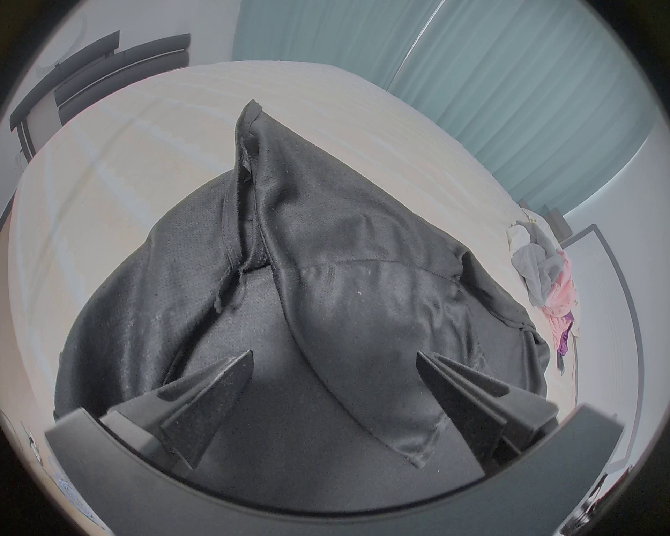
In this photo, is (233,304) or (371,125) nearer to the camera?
(233,304)

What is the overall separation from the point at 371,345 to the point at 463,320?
10.3 centimetres

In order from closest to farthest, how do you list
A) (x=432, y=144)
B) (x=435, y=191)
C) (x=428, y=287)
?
(x=428, y=287) → (x=435, y=191) → (x=432, y=144)

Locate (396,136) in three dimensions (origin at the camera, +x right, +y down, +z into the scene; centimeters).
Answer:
(13.1, -27.4, 31.6)

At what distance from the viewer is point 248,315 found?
0.097 metres

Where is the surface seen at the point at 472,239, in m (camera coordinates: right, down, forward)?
(0.216, -0.044, 0.239)

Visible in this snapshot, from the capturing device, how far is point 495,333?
0.541 feet

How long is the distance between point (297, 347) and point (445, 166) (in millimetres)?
478

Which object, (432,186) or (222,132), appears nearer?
(222,132)

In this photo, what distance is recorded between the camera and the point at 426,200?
23.0cm

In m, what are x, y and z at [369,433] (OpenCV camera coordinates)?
(0.022, 0.102, 0.086)

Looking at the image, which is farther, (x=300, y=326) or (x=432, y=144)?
(x=432, y=144)

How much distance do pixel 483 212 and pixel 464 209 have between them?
0.114 m

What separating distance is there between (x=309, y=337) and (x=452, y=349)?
0.123m

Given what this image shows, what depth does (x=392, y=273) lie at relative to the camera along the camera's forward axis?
13.0 cm

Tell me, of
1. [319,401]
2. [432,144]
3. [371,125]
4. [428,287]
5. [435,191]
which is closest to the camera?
[319,401]

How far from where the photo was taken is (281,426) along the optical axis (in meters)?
0.073

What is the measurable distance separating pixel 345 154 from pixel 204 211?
179mm

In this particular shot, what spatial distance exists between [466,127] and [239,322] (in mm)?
1594

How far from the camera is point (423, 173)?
0.272 metres

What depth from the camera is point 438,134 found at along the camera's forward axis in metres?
0.568

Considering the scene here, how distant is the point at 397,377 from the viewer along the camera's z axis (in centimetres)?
10.5

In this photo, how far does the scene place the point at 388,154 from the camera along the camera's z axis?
0.252 meters
